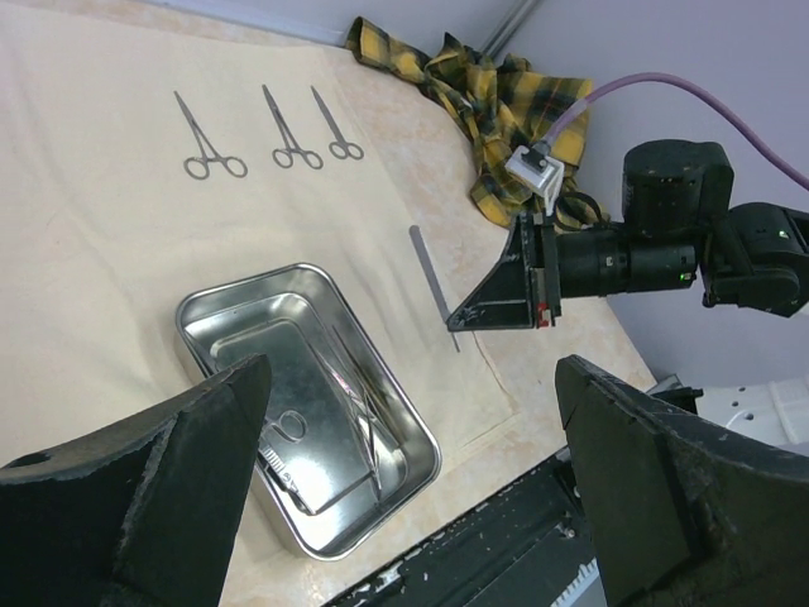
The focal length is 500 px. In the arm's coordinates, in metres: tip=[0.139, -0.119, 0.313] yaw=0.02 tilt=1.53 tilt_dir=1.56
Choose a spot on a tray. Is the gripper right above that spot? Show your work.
Tray: pixel (346, 448)
Going straight down, the gripper lands at: (202, 546)
Error right in the picture ≈ 0.107 m
Error up in the picture ≈ 0.095 m
Picture right, in the arm's axes = (cos(yaw), sin(yaw)) = (cos(0.02), sin(0.02)) = (1.000, 0.020)
Picture up, in the arm's axes = (-sin(yaw), cos(yaw)) = (-0.020, 1.000)
Move = error right × picture right + error up × picture up = 0.107 × (1.000, 0.020) + 0.095 × (-0.020, 1.000) = (0.105, 0.097) m
New position = tip + move = (0.139, -0.119) + (0.105, 0.097) = (0.244, -0.022) m
Length of the move = √(0.105² + 0.097²) = 0.143 m
Lined up (within 0.02 m)? 0.143 ≥ 0.02, so no
